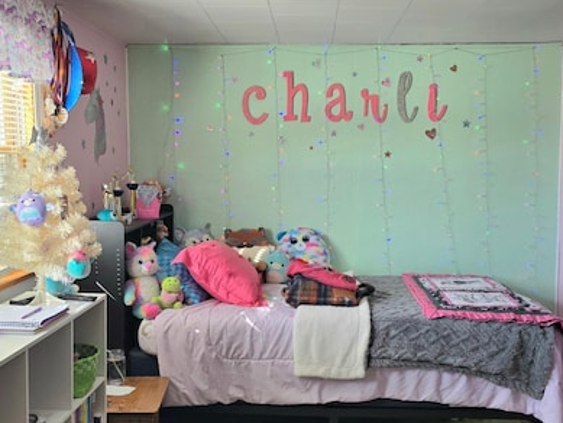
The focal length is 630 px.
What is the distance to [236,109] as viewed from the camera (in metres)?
4.31

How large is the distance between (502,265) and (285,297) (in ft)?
5.86

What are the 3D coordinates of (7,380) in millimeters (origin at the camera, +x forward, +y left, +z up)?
(1835, 793, -490)

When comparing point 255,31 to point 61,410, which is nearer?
point 61,410

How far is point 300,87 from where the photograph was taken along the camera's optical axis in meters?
4.27

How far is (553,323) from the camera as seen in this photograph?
9.67ft

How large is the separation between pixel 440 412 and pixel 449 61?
2.32 meters

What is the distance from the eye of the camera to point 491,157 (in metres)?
4.23

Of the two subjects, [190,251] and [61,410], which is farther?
[190,251]

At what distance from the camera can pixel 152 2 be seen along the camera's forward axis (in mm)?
3100

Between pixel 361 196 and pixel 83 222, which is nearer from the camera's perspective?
pixel 83 222

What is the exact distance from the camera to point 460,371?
294 centimetres

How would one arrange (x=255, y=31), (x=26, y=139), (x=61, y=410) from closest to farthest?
(x=61, y=410), (x=26, y=139), (x=255, y=31)

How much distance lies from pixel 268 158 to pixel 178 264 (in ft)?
4.16

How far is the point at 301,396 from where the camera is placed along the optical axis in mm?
3016

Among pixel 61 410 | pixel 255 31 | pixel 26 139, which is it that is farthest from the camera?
pixel 255 31

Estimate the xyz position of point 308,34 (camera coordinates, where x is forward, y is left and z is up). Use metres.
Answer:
(3.89, -0.17, 1.09)

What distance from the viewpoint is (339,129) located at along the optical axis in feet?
14.0

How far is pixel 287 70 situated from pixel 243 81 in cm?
30

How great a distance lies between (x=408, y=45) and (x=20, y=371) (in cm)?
326

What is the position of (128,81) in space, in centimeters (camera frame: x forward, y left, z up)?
(431, 104, 88)

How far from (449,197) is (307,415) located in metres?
1.91

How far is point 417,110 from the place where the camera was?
424cm
